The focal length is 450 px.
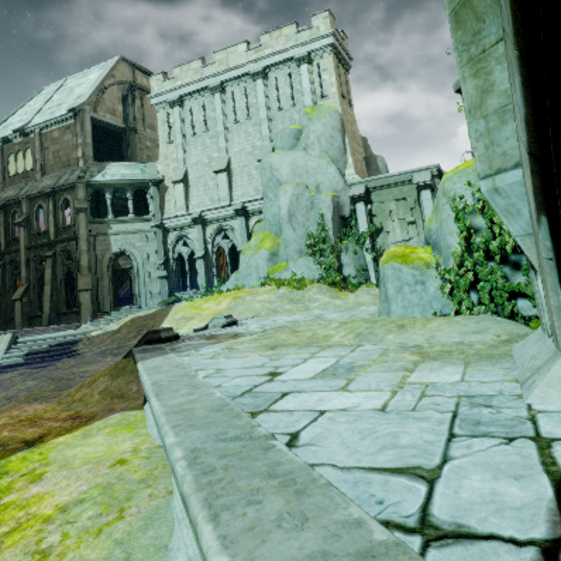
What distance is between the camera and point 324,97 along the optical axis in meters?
25.8

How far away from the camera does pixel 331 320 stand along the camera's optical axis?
41.0 ft

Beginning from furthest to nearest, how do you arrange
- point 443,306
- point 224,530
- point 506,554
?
point 443,306
point 224,530
point 506,554

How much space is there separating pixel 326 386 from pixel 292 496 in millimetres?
2472

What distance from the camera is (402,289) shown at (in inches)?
339

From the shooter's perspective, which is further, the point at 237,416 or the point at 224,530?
the point at 237,416

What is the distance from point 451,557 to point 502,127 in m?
3.83

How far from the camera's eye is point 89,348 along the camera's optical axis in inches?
794

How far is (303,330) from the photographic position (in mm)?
10963

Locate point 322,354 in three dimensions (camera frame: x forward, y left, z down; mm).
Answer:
(7050, -631, 1067)

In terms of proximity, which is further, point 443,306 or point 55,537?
point 443,306

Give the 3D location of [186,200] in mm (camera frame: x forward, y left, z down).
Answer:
(29684, 6256, -5438)

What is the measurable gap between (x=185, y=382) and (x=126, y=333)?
16.3 m

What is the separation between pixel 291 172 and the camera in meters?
24.7

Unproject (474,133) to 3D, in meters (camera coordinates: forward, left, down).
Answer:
(4.60, -2.06, -1.57)

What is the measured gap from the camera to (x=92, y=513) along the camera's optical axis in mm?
4629

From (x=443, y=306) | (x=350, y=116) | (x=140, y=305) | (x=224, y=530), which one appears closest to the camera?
(x=224, y=530)

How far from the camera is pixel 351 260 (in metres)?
23.7

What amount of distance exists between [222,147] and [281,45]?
744 cm

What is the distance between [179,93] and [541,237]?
30.7m

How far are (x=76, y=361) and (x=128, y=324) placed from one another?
10.9 feet

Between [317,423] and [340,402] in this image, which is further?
[340,402]

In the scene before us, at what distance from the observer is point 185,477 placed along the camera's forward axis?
2.96m
